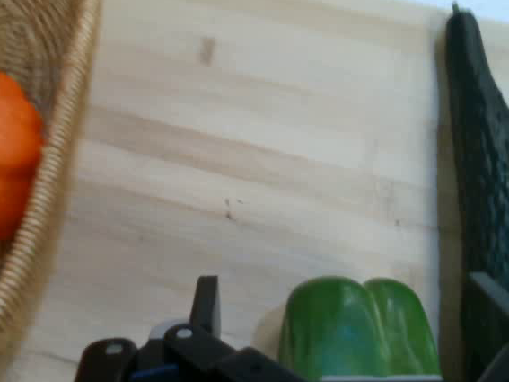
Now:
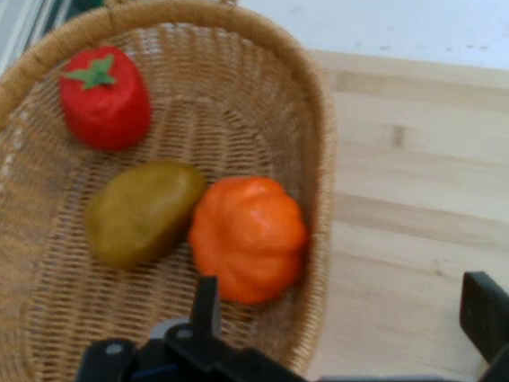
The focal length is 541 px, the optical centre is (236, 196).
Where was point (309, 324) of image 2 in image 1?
[9, 271]
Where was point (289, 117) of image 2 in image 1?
[67, 7]
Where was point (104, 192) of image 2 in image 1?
out of view
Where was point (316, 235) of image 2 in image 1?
[44, 149]
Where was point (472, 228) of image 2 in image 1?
[276, 166]
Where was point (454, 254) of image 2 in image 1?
[251, 195]
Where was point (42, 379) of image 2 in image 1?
out of view
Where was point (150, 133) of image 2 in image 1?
out of view
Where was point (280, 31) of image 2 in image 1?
out of view
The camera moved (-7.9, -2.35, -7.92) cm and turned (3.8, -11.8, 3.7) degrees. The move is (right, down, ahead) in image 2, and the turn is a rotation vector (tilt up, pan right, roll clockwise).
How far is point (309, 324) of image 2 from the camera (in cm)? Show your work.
Match in image 1: (9, 271)
Lens distortion: small
Without the rotation = (9, 271) rotated by (-3.8, 11.8, -3.7) degrees = (135, 313)
Disparity in x = 135 - 309 = -174 px
Pixels from centre = 135 - 236 = -101 px
Depth = (focal length * move right - pixels from centre * move ahead) / disparity = (541 * (-7.9) - (-101) * (-7.92)) / (-174) = (-4273.9 - 799.92) / (-174) = -5073.82 / (-174) = 29.2 cm
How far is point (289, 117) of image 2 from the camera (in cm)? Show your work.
Match in image 1: (67, 7)
Lens distortion: small
Without the rotation = (67, 7) rotated by (-3.8, 11.8, -3.7) degrees = (176, 61)
Disparity in x = 176 - 289 = -113 px
Pixels from centre = 176 - 236 = -60 px
Depth = (focal length * move right - pixels from centre * move ahead) / disparity = (541 * (-7.9) - (-60) * (-7.92)) / (-113) = (-4273.9 - 475.2) / (-113) = -4749.1 / (-113) = 42.0 cm
